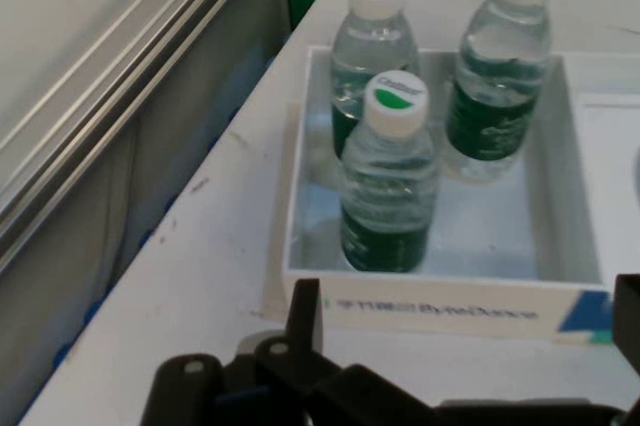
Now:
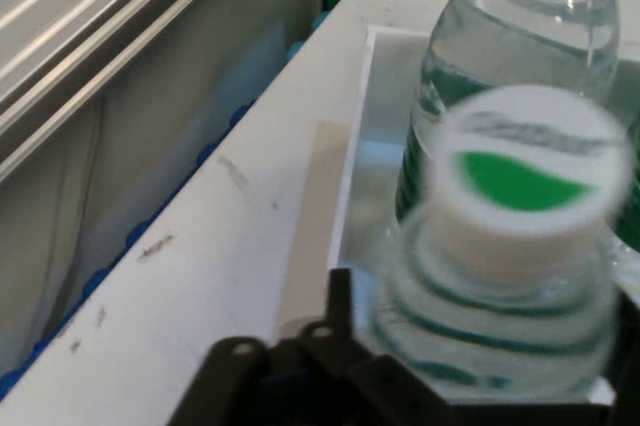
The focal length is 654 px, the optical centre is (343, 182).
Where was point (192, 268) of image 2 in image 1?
[221, 194]
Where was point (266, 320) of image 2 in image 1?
[267, 217]
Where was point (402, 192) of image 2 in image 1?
[334, 134]
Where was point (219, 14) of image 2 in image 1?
[212, 41]
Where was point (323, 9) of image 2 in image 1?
[291, 27]
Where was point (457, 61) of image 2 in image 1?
[344, 61]
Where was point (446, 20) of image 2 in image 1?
[337, 43]
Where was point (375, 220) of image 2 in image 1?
[324, 160]
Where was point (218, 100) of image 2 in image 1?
[216, 106]
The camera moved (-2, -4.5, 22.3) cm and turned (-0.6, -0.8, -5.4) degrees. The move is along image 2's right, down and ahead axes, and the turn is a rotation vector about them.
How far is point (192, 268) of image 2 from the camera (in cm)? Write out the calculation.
Match in image 1: (221, 194)
Lens distortion: small
Without the rotation = (221, 194) rotated by (0.6, 0.8, 5.4) degrees = (230, 176)
Shift in y = 176 - 268 = -92 px
Pixels from centre = 176 - 182 = -6 px
Depth = (focal length × move down - pixels from centre × move ahead) / shift = (654 × (-4.5) - (-6) × 22.3) / (-92) = (-2943 - (-133.8)) / (-92) = -2809.2 / (-92) = 30.5 cm
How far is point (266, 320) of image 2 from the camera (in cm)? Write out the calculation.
Match in image 1: (267, 217)
Lens distortion: small
Without the rotation = (267, 217) rotated by (0.6, 0.8, 5.4) degrees = (274, 203)
Shift in y = 203 - 320 = -117 px
Pixels from centre = 203 - 182 = 21 px
Depth = (focal length × move down - pixels from centre × move ahead) / shift = (654 × (-4.5) - 21 × 22.3) / (-117) = (-2943 - 468.3) / (-117) = -3411.3 / (-117) = 29.2 cm
